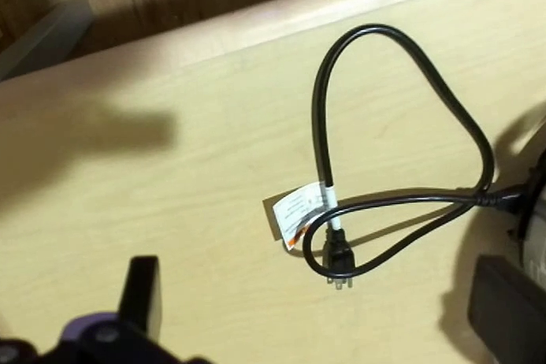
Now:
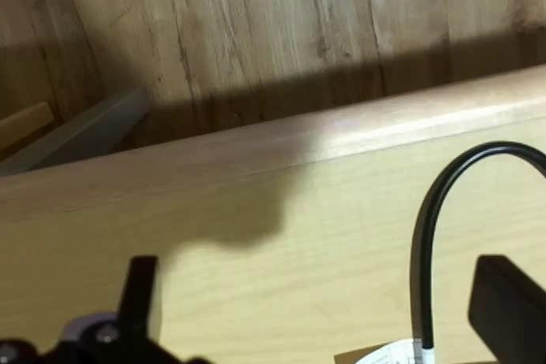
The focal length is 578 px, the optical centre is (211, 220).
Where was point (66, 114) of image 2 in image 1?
[15, 30]
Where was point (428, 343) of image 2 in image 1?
[329, 183]
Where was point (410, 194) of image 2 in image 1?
[306, 71]
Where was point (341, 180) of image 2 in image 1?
[254, 65]
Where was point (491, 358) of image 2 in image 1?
[376, 190]
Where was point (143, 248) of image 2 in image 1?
[108, 135]
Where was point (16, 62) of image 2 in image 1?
out of view
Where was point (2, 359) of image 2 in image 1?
on the gripper
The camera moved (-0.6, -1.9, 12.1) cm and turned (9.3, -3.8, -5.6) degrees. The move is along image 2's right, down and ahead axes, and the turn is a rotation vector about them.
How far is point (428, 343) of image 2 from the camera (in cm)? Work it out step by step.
In image 1: (329, 183)
Lens distortion: small
With the camera's turn undone = (329, 183) rotated by (-9.3, 3.8, 5.6) degrees = (369, 291)
Disparity in x = 369 - 428 = -59 px
Pixels from centre = 369 - 211 = 158 px
Depth = (focal length * move right - pixels from centre * move ahead) / disparity = (578 * (-0.6) - 158 * 12.1) / (-59) = (-346.8 - 1911.8) / (-59) = -2258.6 / (-59) = 38.3 cm
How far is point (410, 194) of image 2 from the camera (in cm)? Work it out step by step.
In image 1: (306, 71)
Lens distortion: small
With the camera's turn undone = (306, 71) rotated by (-9.3, 3.8, 5.6) degrees = (352, 178)
Disparity in x = 352 - 410 = -58 px
Pixels from centre = 352 - 211 = 141 px
Depth = (focal length * move right - pixels from centre * move ahead) / disparity = (578 * (-0.6) - 141 * 12.1) / (-58) = (-346.8 - 1706.1) / (-58) = -2052.9 / (-58) = 35.4 cm
